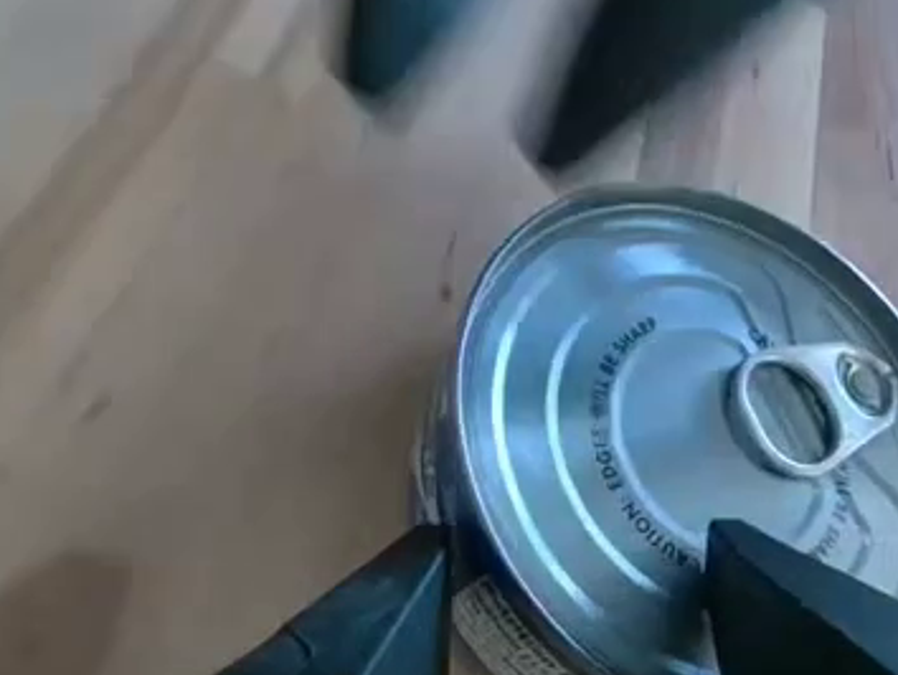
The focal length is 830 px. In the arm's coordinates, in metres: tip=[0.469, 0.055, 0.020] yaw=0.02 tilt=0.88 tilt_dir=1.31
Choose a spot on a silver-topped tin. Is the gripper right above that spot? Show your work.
Silver-topped tin: pixel (714, 475)
Where the gripper would land: (592, 555)
Gap right in the picture: about 0.015 m
Gap up in the picture: about 0.011 m
Picture right, in the arm's axes = (cos(yaw), sin(yaw)) = (cos(0.02), sin(0.02)) = (1.000, 0.020)
Picture up, in the arm's axes = (-sin(yaw), cos(yaw)) = (-0.020, 1.000)
Move = gap right * picture right + gap up * picture up = 0.015 * (1.000, 0.020) + 0.011 * (-0.020, 1.000) = (0.015, 0.011) m
Goal = tip + move = (0.469, 0.055) + (0.015, 0.011) = (0.484, 0.066) m
Distance to move = sqrt(0.015^2 + 0.011^2) = 0.019 m
Lined up (within 0.02 m)? 0.019 < 0.02, so yes
